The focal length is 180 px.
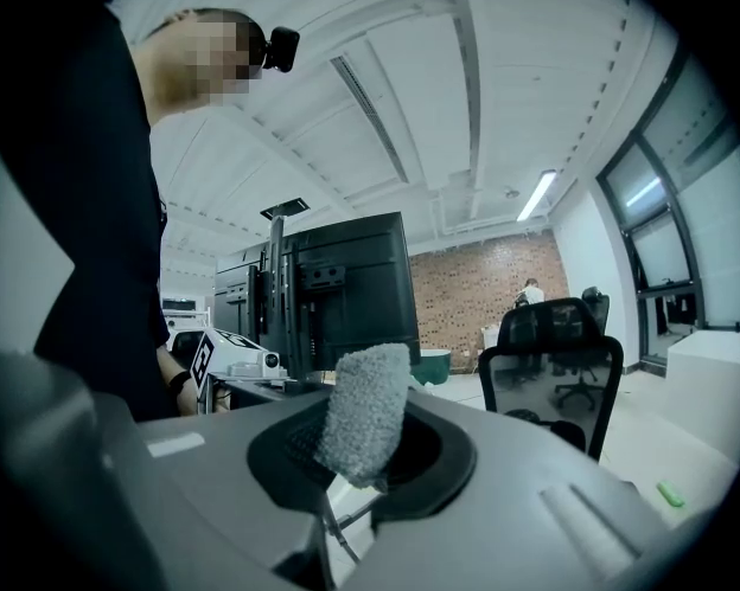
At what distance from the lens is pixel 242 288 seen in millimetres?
800

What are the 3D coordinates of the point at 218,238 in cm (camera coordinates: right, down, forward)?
(-279.1, -105.7, 265.0)

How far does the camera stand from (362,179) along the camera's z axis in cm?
208.0

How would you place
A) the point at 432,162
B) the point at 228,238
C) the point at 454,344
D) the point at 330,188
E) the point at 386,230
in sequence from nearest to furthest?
the point at 386,230, the point at 432,162, the point at 330,188, the point at 228,238, the point at 454,344

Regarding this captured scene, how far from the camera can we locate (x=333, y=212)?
2.644 metres

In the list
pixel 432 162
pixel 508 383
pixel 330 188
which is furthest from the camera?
pixel 330 188

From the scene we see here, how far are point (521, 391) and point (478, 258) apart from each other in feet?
10.970

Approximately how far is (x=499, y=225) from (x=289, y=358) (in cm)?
411.9

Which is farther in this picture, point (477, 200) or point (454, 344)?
point (454, 344)

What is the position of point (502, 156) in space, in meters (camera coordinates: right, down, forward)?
(1.680, -1.767, 1.626)

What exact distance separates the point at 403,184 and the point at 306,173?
1218 millimetres

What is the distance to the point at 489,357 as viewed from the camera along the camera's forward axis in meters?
0.631

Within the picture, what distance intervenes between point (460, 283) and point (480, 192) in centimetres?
173.4

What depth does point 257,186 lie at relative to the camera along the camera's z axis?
1826 millimetres

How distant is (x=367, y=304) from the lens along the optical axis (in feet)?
2.503

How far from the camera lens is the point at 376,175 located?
6.678ft

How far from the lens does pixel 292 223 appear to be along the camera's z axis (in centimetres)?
272.6

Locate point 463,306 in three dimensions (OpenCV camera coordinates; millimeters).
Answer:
(1812, 207, 3257)

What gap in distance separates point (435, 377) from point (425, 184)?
9.963 feet

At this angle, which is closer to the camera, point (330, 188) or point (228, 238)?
point (330, 188)

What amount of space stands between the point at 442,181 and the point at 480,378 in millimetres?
2035

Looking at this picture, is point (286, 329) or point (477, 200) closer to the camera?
point (286, 329)

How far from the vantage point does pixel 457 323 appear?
326.8 cm
